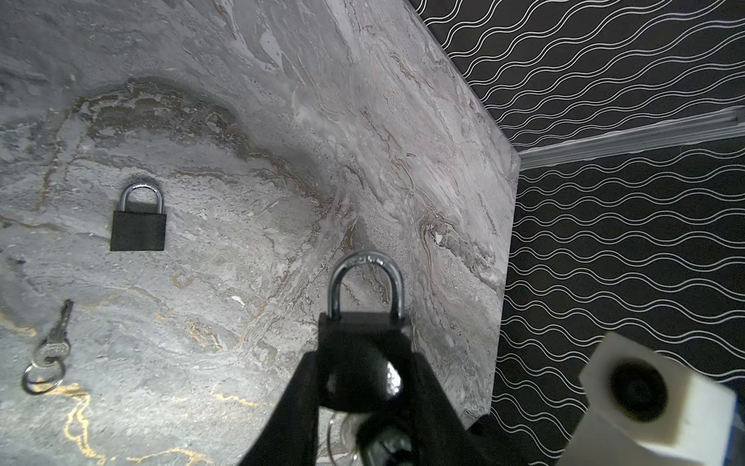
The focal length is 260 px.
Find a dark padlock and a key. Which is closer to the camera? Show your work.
Dark padlock: at (138, 228), depth ≈ 19.8 cm
Key: at (55, 346), depth ≈ 17.7 cm
Depths: 17.7 < 19.8
Answer: key
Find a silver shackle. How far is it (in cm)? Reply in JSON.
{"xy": [397, 306], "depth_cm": 9.1}
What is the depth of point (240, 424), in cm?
25.2
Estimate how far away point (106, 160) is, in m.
0.197
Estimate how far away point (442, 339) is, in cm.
46.0
